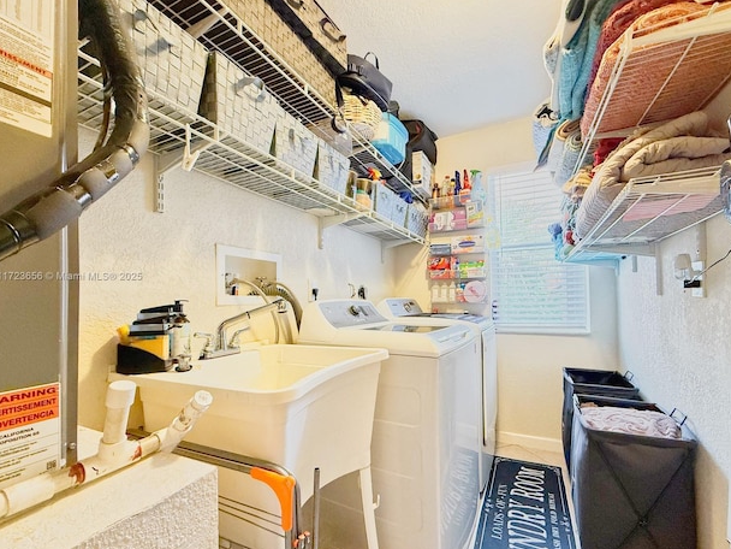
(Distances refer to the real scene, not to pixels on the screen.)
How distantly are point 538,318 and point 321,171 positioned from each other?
2248mm

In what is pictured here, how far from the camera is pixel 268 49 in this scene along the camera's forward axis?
1247mm

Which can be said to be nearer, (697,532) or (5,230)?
(5,230)

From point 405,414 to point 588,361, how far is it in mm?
2069

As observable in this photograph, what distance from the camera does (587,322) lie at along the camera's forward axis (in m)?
2.73

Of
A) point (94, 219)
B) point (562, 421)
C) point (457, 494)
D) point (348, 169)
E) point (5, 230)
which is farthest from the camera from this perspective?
point (562, 421)

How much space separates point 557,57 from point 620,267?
74.2 inches

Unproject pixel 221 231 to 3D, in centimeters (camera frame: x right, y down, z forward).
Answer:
(-65, -19, 158)

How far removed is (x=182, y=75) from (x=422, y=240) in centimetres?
237

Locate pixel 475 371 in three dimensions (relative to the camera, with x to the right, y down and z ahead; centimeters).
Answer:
(65, 57, 202)

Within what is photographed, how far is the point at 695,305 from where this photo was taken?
120 centimetres

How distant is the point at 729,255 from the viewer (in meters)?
0.98

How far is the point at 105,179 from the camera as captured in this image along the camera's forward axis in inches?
22.3

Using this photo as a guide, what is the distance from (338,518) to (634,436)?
4.12 ft

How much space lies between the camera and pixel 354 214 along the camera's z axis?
2.12m

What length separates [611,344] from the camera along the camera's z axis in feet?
8.71

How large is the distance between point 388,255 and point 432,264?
16.5 inches

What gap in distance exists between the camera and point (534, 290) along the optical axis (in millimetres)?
2923

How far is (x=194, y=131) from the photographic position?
3.65 feet

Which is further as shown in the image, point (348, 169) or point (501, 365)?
point (501, 365)

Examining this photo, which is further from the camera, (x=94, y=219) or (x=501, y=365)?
(x=501, y=365)

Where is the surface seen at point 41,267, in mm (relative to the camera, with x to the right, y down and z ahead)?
(-473, -9, 516)

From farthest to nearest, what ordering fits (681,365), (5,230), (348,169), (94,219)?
1. (348,169)
2. (681,365)
3. (94,219)
4. (5,230)
